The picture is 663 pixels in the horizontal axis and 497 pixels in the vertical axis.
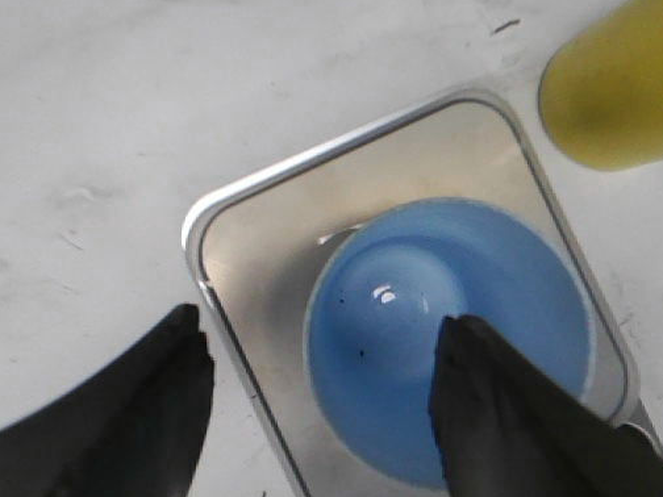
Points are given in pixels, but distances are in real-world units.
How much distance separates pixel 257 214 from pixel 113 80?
0.10m

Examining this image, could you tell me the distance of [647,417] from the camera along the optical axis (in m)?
0.29

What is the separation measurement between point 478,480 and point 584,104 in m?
0.20

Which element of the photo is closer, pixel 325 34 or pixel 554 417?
pixel 554 417

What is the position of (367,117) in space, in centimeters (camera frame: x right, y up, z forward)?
(1.6, 5.8, 28.4)

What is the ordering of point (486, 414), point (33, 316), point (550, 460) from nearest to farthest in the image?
1. point (550, 460)
2. point (486, 414)
3. point (33, 316)

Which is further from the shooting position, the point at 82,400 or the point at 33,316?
the point at 33,316

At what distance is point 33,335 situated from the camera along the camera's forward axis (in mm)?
275

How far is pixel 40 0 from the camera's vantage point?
27.5cm

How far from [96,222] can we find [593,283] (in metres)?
0.21

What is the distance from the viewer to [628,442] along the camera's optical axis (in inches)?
3.13

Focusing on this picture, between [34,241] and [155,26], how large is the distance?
0.10 metres

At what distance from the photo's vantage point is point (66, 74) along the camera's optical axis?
27.6 cm

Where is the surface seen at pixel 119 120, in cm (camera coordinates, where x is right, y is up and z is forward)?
(-9.2, 5.5, 27.8)

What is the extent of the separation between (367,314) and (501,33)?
0.15 meters

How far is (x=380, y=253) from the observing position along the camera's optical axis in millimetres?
241

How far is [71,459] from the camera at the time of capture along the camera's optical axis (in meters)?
0.07

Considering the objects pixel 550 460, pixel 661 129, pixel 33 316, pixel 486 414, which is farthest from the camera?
pixel 33 316

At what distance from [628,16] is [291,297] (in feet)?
0.52

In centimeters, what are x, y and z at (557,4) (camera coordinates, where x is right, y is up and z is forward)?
(10.4, 11.2, 29.2)

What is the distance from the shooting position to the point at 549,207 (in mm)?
255

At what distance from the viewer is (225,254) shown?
0.795ft
